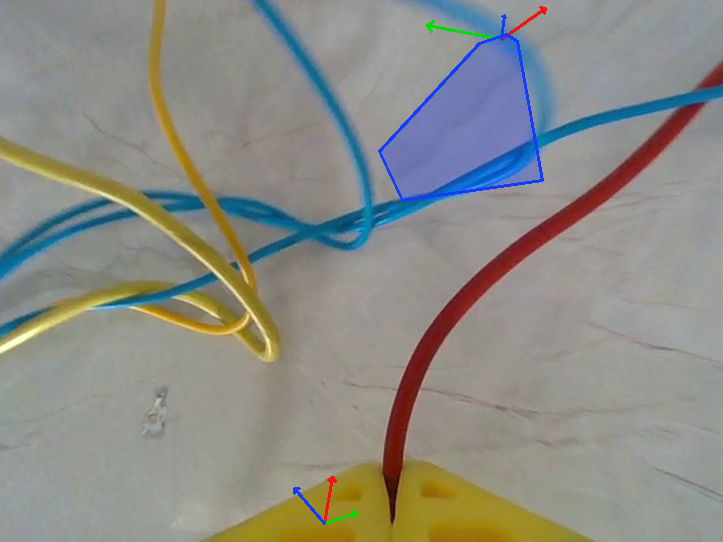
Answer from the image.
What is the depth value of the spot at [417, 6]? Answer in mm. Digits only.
113
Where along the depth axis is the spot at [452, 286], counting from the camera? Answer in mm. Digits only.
110
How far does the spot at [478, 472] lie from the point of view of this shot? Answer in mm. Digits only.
109
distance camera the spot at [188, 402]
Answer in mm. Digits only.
119
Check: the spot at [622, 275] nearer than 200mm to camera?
yep
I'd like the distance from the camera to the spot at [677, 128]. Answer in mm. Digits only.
104
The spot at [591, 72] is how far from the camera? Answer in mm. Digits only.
107
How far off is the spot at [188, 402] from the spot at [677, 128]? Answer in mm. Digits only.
116
